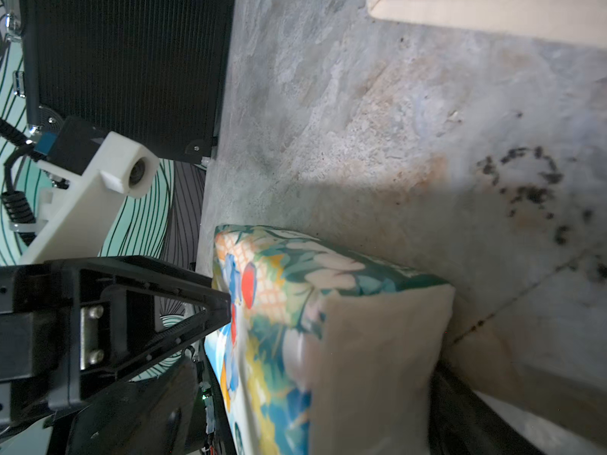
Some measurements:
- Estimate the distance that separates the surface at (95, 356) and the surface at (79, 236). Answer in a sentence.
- They're about 6.2 cm apart.
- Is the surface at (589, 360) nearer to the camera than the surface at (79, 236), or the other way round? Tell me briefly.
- Should be the surface at (589, 360).
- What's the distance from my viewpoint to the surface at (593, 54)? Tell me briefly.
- 6.3 cm.
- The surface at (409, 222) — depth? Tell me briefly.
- Maybe 10.5 cm.
